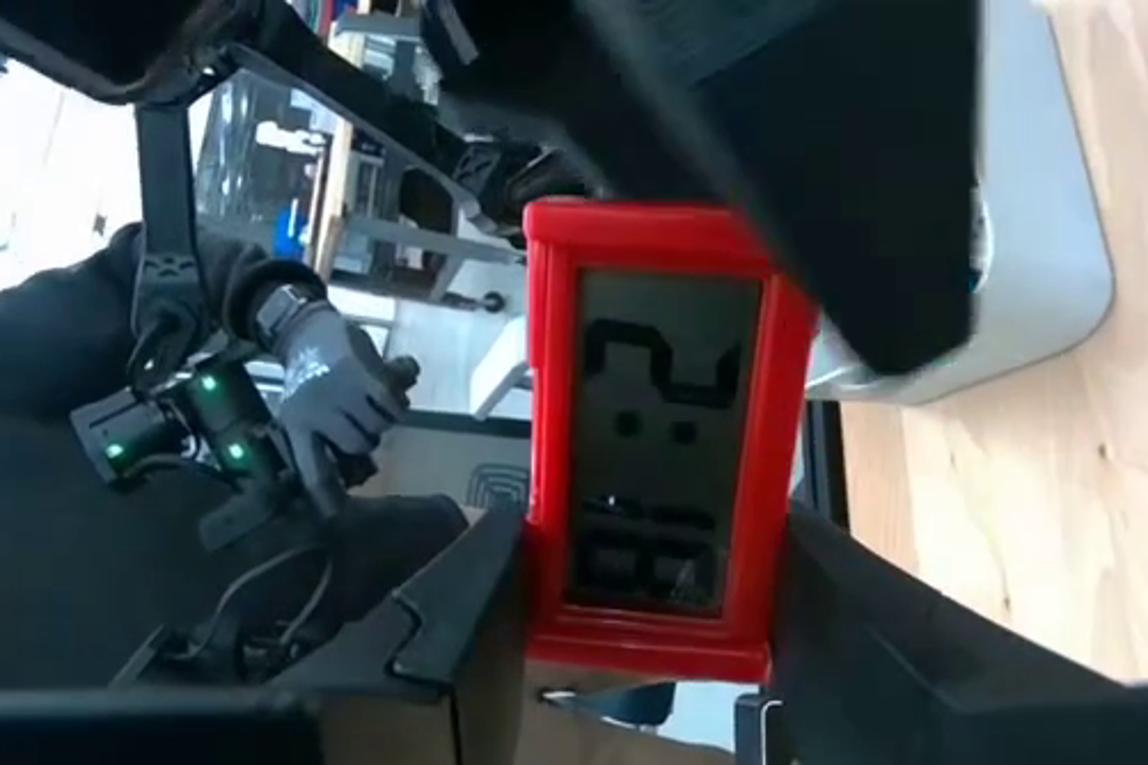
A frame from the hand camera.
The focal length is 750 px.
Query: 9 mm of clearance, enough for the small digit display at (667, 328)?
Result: no
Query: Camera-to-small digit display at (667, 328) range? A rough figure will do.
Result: around 83 mm
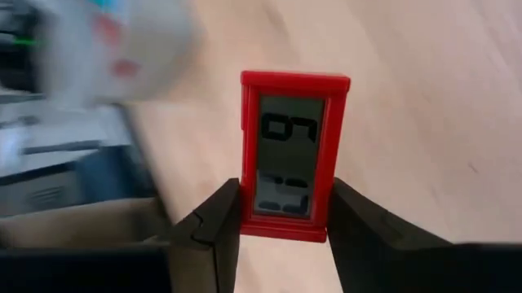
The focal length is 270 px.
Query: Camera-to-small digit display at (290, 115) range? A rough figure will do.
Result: around 82 mm
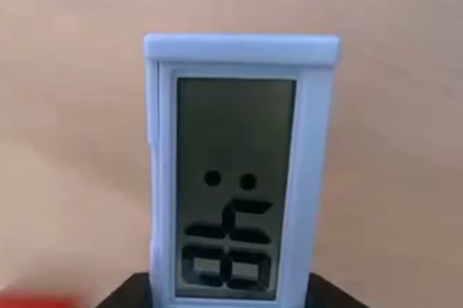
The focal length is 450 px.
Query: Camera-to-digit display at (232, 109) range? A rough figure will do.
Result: around 82 mm
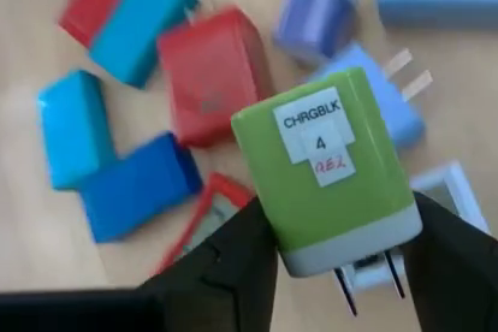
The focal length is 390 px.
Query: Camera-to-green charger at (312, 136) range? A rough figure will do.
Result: around 79 mm
